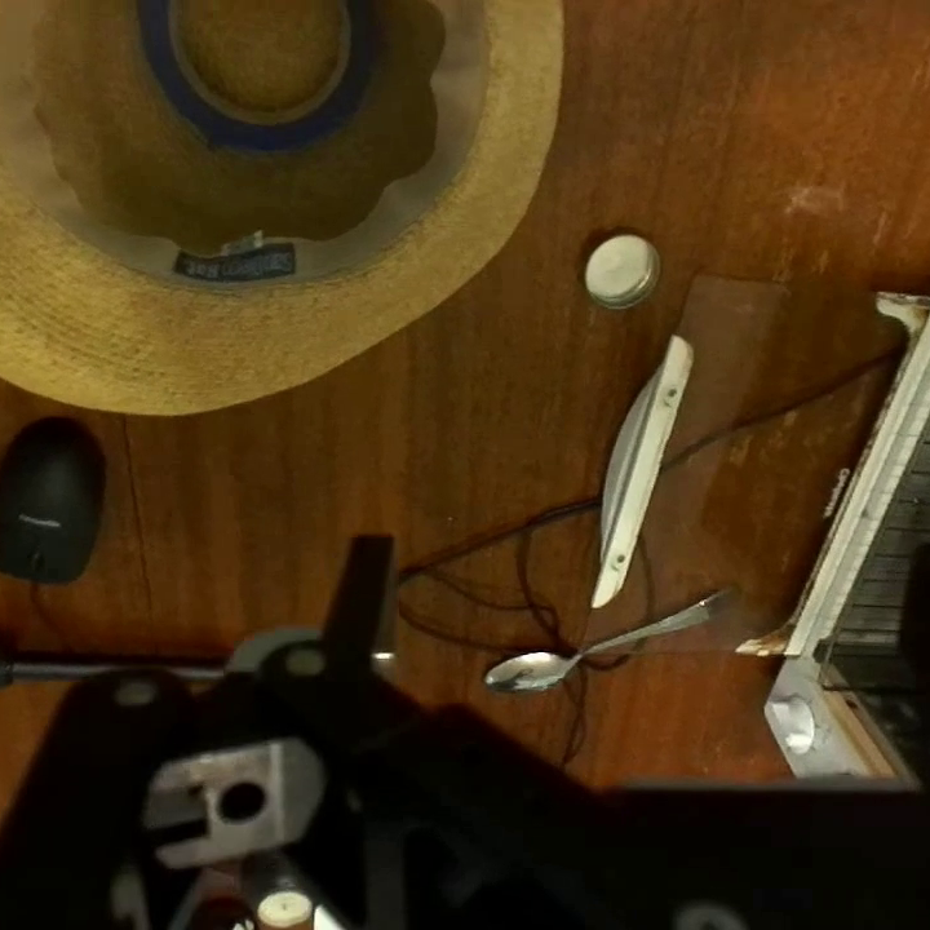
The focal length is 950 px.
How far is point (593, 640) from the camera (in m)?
0.694
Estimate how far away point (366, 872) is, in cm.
9.9
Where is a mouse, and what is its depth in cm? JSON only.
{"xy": [47, 499], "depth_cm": 54.1}
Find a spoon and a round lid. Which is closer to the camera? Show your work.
Spoon: pixel (532, 671), depth ≈ 69.6 cm
Round lid: pixel (621, 271), depth ≈ 55.2 cm
Comparison: 55.2 < 69.6
Closer to the camera: round lid
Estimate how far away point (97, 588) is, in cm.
60.2
